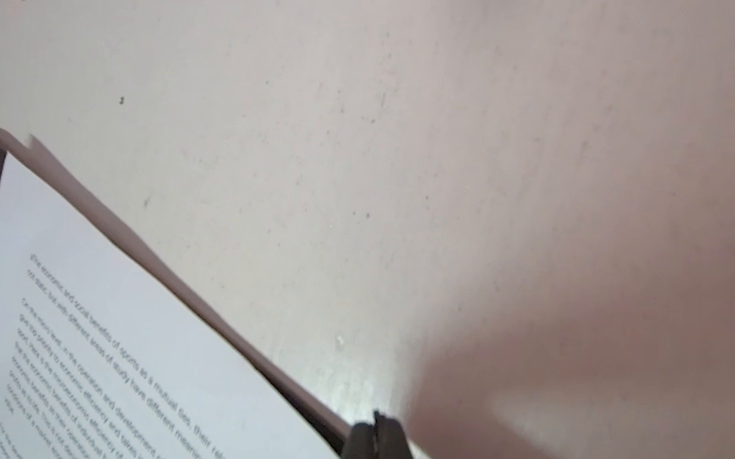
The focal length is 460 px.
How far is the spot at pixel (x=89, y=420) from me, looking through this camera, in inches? 6.9in
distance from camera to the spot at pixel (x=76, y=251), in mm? 174mm
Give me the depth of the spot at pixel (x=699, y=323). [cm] 7.5cm
